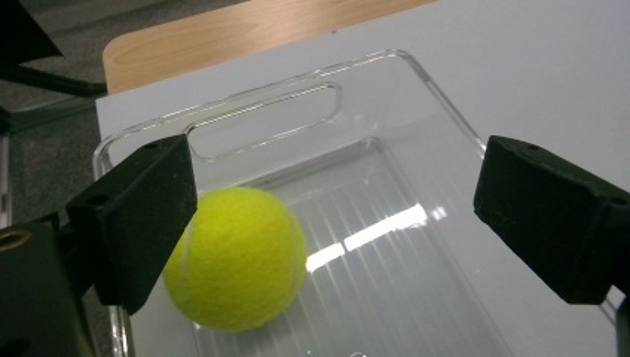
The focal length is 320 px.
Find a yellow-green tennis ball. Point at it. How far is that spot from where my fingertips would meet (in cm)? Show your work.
Where the fingertips would meet: pixel (328, 164), depth ~ 10.8 cm
Yellow-green tennis ball: pixel (235, 268), depth ~ 12.3 cm
Forward = object depth - fingertip depth = 12.3 - 10.8 = 1.5 cm
Right of the fingertips ~ -3.5 cm
Down from the fingertips ~ 3.9 cm
Distance = sqrt(forward**2 + right**2 + down**2) = sqrt(1.5**2 + (-3.5)**2 + 3.9**2) = 5.5 cm
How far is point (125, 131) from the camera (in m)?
0.143
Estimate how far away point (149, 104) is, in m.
0.249
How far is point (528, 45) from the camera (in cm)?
26.8
